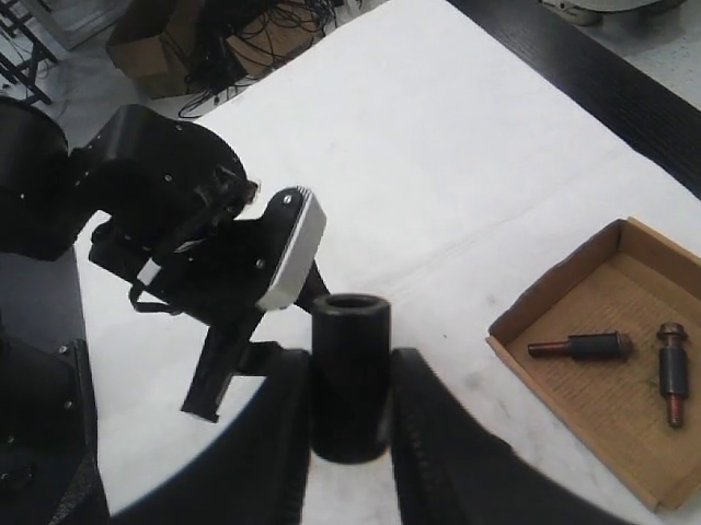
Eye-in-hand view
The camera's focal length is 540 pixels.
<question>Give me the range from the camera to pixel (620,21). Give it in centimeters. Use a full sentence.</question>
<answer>From the viewpoint of this photo, pixel (620,21) is 158.4cm away.</answer>
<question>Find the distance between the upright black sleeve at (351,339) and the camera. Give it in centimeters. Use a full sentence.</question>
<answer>The range from the camera to the upright black sleeve at (351,339) is 10.7cm.</answer>
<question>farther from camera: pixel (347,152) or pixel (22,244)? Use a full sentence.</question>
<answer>Given pixel (347,152) and pixel (22,244), the farther one from the lens is pixel (347,152).</answer>
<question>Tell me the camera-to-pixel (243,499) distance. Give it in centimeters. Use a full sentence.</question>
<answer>The estimated depth of pixel (243,499) from the camera is 6.5cm.</answer>
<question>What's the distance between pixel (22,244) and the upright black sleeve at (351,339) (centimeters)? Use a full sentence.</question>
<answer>The 3D distance between pixel (22,244) and the upright black sleeve at (351,339) comes to 24.1cm.</answer>
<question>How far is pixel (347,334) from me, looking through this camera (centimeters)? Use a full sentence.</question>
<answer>From where the picture was taken, pixel (347,334) is about 10.7cm away.</answer>
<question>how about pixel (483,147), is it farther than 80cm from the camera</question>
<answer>nope</answer>
